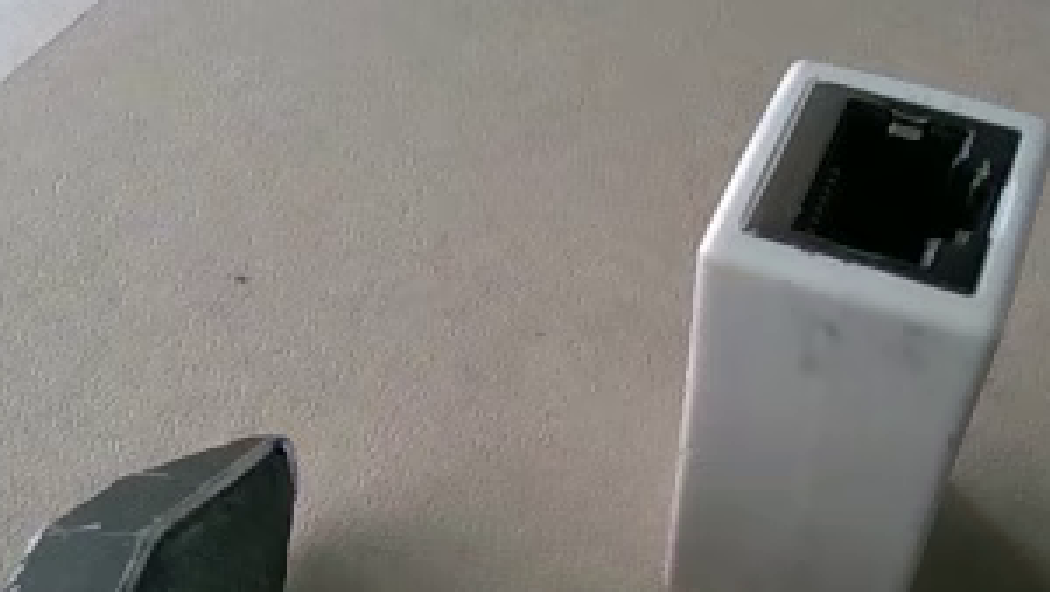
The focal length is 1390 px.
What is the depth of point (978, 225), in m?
0.082
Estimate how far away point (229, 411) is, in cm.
11.5
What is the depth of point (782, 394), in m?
0.084
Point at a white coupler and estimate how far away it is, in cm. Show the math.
Location: (848, 376)
Edges: (694, 309), (978, 398)
Apparent size = sqrt((978 - 694)**2 + (398 - 309)**2) = 298 px
Real size ~ 1.7 cm
Distance = focal length * real size / apparent size = 1390 * 1.7 / 298 = 7.9 cm
